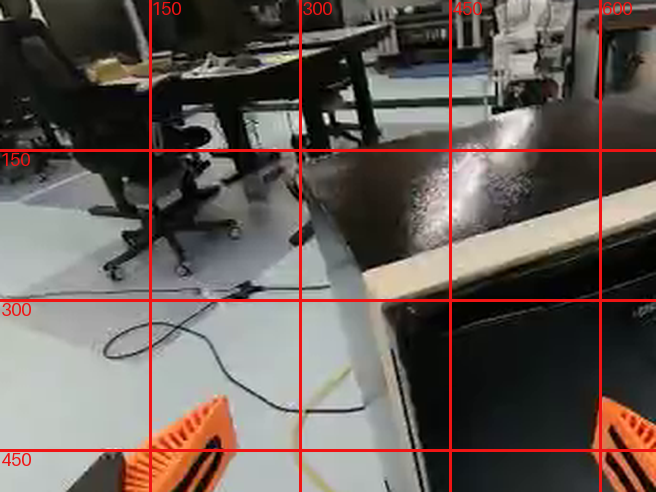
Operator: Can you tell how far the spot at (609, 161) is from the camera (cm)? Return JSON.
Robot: {"estimate_cm": 45}
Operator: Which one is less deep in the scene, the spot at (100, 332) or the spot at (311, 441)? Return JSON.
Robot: {"estimate": "spot at (311, 441)"}
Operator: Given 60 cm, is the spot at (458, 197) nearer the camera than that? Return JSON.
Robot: {"estimate": true}
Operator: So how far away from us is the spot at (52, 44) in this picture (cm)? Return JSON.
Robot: {"estimate_cm": 183}
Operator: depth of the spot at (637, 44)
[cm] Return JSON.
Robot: {"estimate_cm": 297}
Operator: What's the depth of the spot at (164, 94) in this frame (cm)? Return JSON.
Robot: {"estimate_cm": 178}
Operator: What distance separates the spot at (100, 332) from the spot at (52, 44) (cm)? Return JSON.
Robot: {"estimate_cm": 102}
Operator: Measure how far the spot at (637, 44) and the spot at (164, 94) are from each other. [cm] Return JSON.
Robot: {"estimate_cm": 302}
